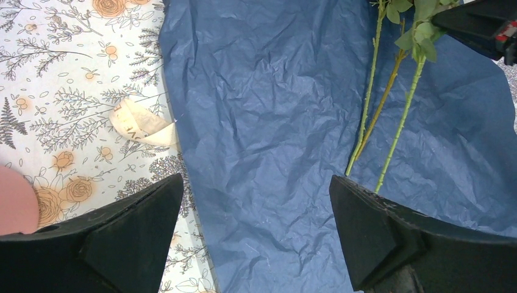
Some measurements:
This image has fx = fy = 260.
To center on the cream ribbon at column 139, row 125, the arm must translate left.
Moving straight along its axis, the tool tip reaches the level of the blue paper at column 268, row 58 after 9.9in.
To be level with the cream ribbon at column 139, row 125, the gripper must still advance 5.6in.
